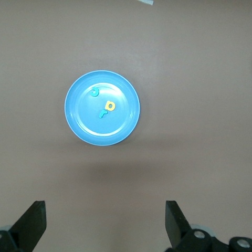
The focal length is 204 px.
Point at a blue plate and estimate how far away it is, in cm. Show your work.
Location: (102, 108)
Edges: (64, 108), (140, 108)
Apparent span = 140 - 64 = 76 px
Physical span ≈ 19.9 cm
Depth = focal length × physical span / apparent span = 204 × 19.9 / 76 = 53.4 cm
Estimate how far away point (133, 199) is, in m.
0.595
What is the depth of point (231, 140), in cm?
56.5
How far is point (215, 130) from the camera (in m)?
0.562
